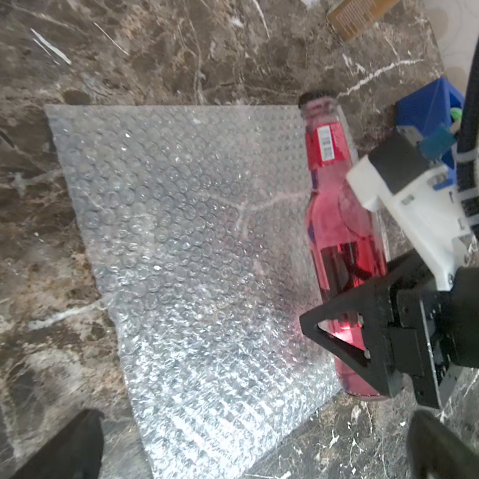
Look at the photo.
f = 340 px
> Where is the bubble wrap @ (190, 181) vertically relative to where my hand is pointing, in the wrist camera image?
0.8 cm up.
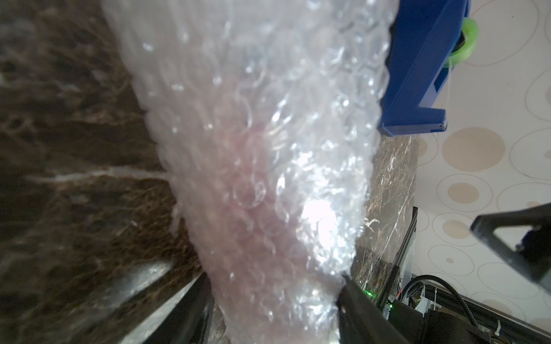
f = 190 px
> Where is the bubble wrap @ (261, 79) vertically relative to where my hand is pointing, in the wrist camera image?
8.5 cm up.
